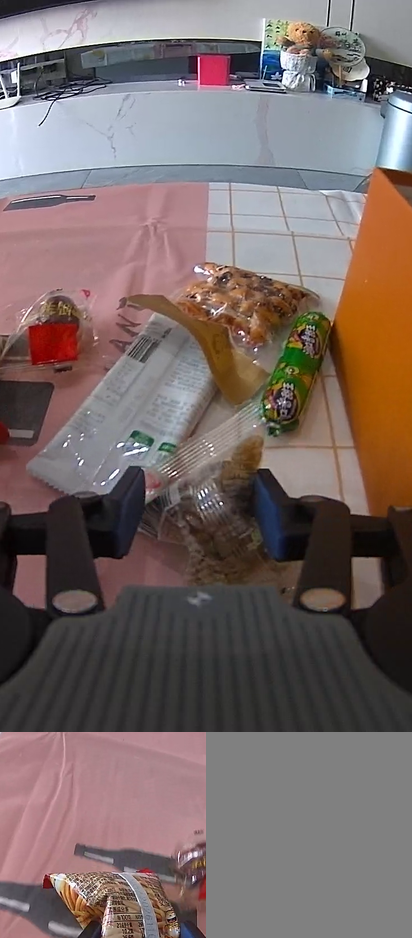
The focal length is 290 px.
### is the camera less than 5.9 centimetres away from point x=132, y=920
No.

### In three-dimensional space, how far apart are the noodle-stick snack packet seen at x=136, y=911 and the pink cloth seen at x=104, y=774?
Around 17.1 centimetres.

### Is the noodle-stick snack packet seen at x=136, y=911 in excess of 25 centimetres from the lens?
No.

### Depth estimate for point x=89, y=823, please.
Around 24.1 centimetres.

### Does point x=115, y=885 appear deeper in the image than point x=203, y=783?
No.

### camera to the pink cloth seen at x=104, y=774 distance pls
Around 27.9 centimetres.

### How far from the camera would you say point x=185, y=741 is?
Around 34.1 centimetres.

